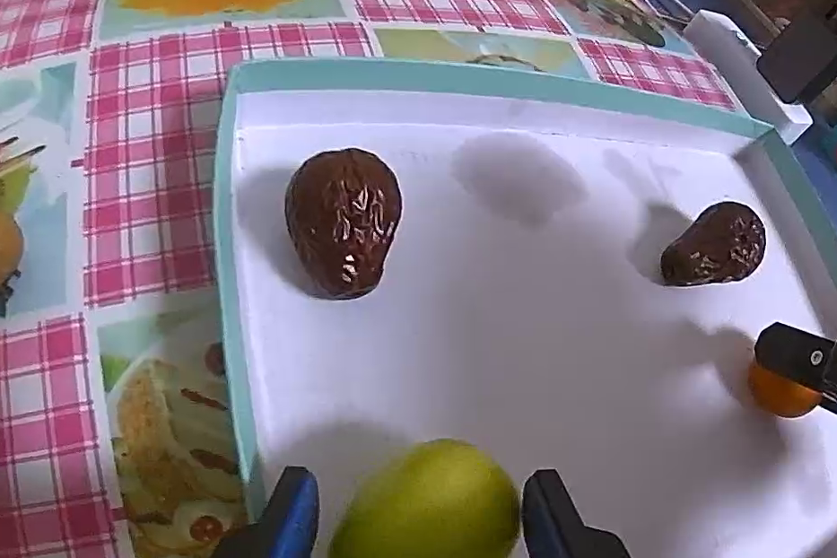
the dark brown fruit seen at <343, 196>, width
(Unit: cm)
Around 3.2 centimetres across.
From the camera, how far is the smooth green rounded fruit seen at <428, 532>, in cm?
10.4 centimetres or so.
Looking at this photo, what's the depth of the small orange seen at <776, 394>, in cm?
About 18.5 centimetres from the camera.
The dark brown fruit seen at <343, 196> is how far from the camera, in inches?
Looks like 5.9 inches.
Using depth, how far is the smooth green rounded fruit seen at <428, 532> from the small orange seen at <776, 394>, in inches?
Best guess: 6.5 inches.
